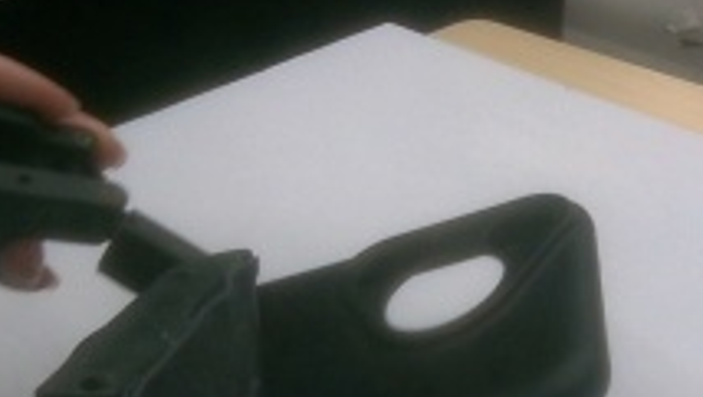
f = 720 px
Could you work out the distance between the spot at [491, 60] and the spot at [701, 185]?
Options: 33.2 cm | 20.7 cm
20.7 cm
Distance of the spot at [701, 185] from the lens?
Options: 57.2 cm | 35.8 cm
35.8 cm
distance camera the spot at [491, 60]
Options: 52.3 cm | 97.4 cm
52.3 cm
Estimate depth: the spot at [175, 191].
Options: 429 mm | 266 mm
429 mm
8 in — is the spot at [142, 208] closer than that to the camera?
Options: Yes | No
No
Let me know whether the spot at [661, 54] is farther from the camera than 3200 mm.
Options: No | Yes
No
